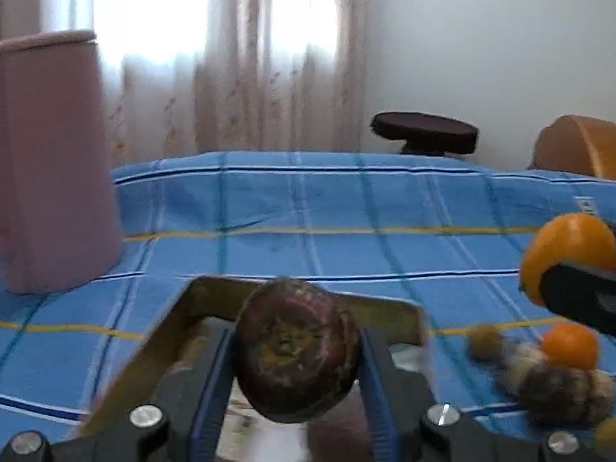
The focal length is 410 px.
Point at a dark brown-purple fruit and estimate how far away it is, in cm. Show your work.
Pixel: (298, 358)
Edges: (237, 348), (360, 354)
Apparent size = sqrt((360 - 237)**2 + (354 - 348)**2) = 123 px
Actual size ~ 3.4 cm
Distance from the camera = focal length * actual size / apparent size = 410 * 3.4 / 123 = 11.3 cm
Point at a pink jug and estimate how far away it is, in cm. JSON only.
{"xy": [29, 166], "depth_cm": 26.9}
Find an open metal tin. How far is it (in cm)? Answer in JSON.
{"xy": [200, 313], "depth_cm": 26.9}
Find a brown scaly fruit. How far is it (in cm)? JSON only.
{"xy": [561, 387], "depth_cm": 18.5}
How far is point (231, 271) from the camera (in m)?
0.353
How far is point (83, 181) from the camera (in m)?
0.311
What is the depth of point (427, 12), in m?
2.213
